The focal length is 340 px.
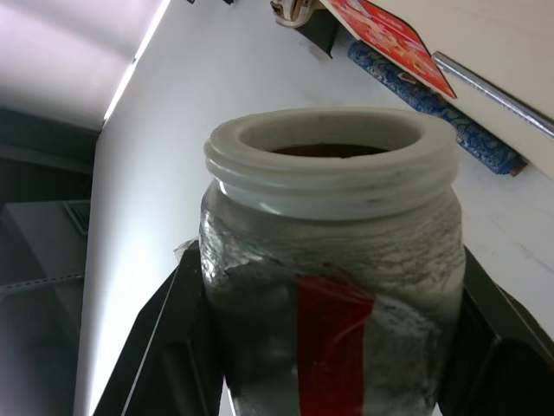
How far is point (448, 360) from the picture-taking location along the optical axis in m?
0.07

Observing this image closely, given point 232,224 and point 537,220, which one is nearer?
point 232,224

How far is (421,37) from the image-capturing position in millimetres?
403

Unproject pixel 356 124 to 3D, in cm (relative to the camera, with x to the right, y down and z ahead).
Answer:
(1.6, -1.7, 6.9)

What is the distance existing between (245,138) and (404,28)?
447mm

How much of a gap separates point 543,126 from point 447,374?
36.1 centimetres

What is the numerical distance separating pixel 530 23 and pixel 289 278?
251mm

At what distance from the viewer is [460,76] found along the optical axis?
0.39 meters

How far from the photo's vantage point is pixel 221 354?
7.1cm

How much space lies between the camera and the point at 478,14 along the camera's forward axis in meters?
0.25

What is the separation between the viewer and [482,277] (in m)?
0.07

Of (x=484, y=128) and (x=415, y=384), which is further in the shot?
(x=484, y=128)

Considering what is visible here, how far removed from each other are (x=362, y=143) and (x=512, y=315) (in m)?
0.04

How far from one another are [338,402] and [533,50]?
281mm

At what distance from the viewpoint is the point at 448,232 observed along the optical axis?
0.06 metres

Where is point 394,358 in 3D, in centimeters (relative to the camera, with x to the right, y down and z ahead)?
(2.1, 2.7, 6.0)

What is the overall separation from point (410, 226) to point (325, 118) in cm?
2.8

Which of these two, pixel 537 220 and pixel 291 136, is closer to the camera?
pixel 291 136

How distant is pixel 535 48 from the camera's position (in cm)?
23.0

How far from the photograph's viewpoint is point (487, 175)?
2.123 feet

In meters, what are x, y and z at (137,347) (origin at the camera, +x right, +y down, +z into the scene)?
(-0.025, 0.025, 0.060)
